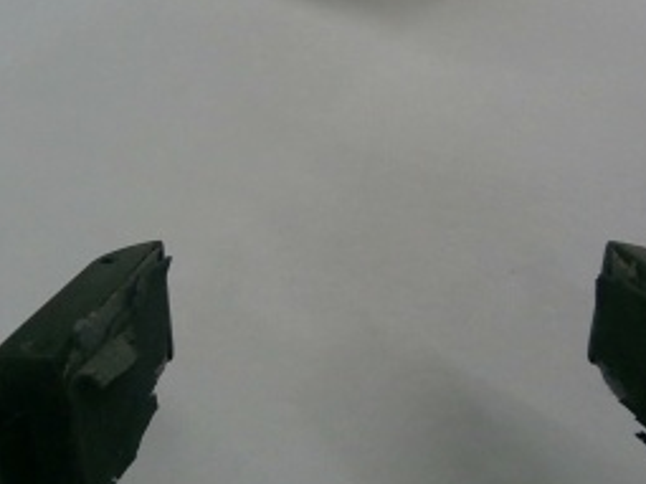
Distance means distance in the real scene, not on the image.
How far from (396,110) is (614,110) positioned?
0.070 metres

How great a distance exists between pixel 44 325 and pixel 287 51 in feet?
0.505

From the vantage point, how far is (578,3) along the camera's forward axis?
207 millimetres

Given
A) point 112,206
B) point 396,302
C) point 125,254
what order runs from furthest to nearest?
point 112,206 → point 396,302 → point 125,254

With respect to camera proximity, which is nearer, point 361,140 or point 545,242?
point 545,242

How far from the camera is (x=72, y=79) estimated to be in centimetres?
20.0

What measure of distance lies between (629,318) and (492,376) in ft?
0.164

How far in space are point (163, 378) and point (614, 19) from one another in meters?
0.198

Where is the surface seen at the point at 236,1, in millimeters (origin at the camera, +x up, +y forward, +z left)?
(96, 220, 34)

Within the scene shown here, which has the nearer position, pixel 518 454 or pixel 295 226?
pixel 518 454

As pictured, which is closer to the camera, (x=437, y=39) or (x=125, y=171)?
(x=125, y=171)

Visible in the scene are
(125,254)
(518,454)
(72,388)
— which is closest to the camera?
(72,388)

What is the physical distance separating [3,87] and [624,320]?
0.693 ft

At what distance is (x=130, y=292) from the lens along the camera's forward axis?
0.277 ft

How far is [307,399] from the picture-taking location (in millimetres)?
130

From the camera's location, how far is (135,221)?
0.162 m

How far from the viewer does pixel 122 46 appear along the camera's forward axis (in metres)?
0.209

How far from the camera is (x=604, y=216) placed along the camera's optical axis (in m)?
0.154

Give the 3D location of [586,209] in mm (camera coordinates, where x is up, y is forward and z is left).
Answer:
(9, 156, -75)

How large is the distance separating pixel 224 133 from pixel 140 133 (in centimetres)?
2.8

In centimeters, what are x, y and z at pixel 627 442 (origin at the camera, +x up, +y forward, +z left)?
(-4.5, 12.1, -6.8)

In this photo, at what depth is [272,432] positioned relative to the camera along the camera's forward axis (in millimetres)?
126

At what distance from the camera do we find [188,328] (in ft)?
0.467
